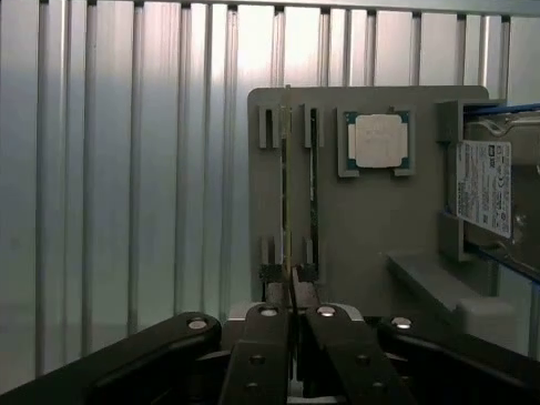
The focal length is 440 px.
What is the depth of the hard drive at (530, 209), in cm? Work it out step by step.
Actual size ≈ 10.0 cm
Edge pixels: (528, 112), (533, 279)
Size in the image = √((533 - 528)² + (279 - 112)²) = 167 px
Depth = focal length · actual size / size in the image = 440 · 10.0 / 167 = 26.3 cm
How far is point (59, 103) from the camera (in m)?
0.370
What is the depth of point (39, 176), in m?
0.370
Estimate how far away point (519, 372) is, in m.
0.081
